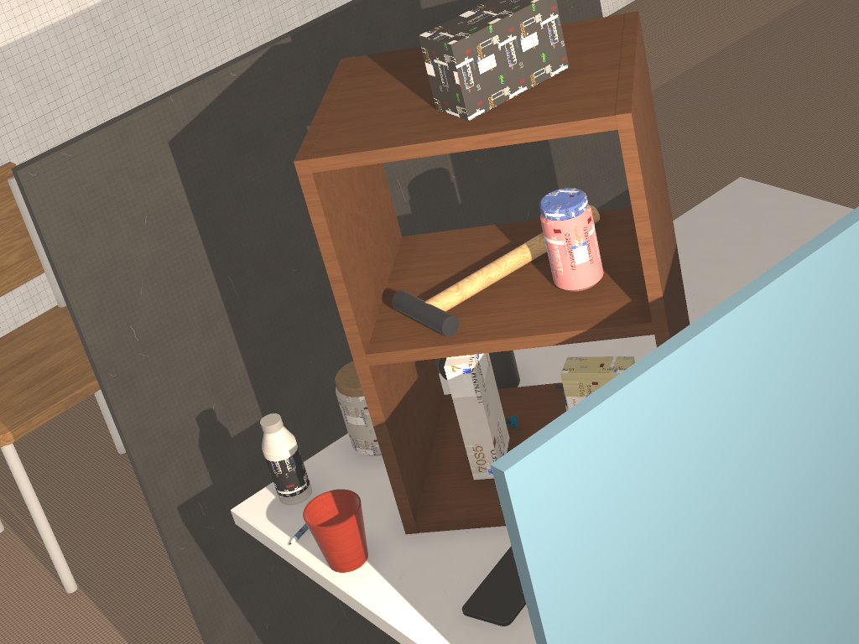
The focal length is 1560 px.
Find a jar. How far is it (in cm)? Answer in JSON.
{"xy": [570, 240], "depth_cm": 192.1}
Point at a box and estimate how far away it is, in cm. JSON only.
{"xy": [478, 411], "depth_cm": 207.8}
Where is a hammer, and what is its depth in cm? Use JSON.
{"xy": [469, 287], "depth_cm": 199.7}
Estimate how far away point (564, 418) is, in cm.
153.7
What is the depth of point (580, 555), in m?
1.59
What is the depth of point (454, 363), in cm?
204.7
